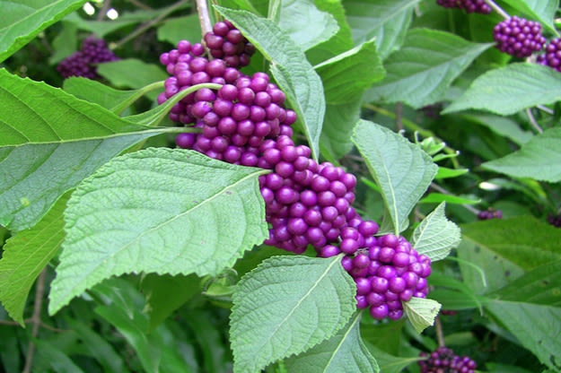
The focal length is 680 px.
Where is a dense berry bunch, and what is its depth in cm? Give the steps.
Location: (290, 178)
Endpoints: (169, 52), (408, 299)
Apparent size = √((408 - 169)² + (299 - 52)²) = 344 px
True size ≈ 10.6 cm
Depth = focal length × true size / apparent size = 680 × 10.6 / 344 = 21.0 cm
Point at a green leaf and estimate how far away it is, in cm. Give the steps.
Location: (158, 220)
Endpoints: (63, 247), (258, 191)
Apparent size = √((258 - 63)² + (247 - 191)²) = 203 px
True size ≈ 5.3 cm
Depth = focal length × true size / apparent size = 680 × 5.3 / 203 = 17.8 cm
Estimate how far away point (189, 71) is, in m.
0.22
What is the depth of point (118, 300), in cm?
27.6
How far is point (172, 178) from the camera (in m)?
0.19
